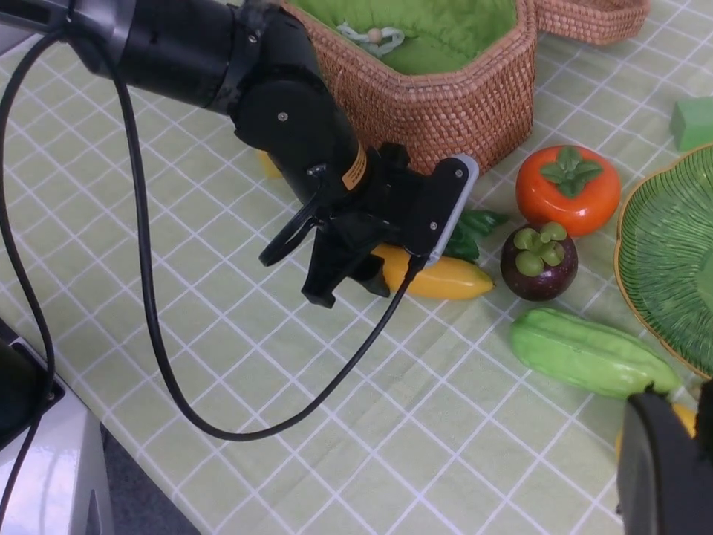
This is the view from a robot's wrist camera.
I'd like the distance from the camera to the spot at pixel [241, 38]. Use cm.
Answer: approx. 38.5 cm
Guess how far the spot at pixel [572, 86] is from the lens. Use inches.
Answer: approx. 27.0 in
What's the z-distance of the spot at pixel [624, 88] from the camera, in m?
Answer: approx. 0.670 m
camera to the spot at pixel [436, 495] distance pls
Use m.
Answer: approx. 0.481 m
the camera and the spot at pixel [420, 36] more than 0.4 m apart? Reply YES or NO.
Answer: YES
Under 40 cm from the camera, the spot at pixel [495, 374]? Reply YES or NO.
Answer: NO
